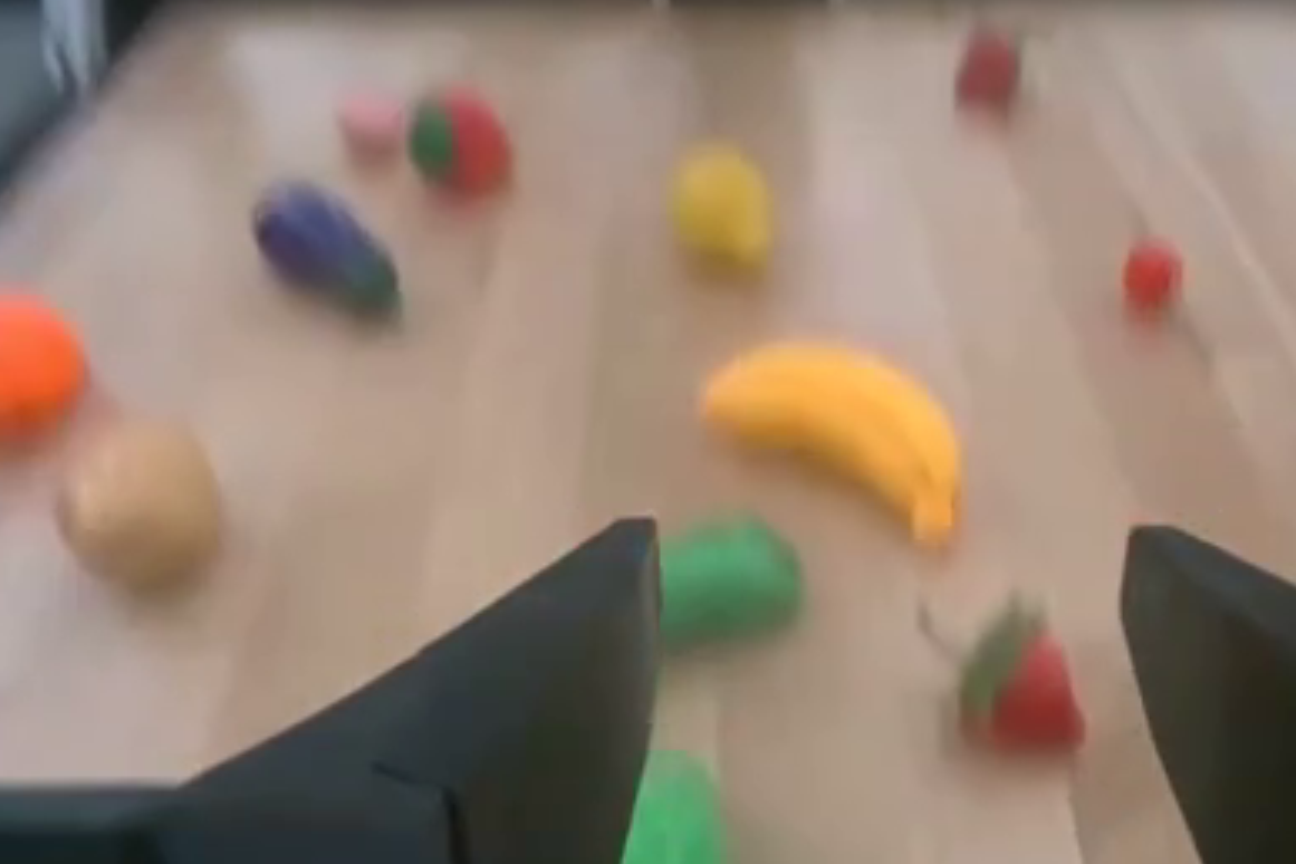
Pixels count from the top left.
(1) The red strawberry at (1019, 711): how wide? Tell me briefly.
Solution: For the red strawberry at (1019, 711), the width is 2.8cm.
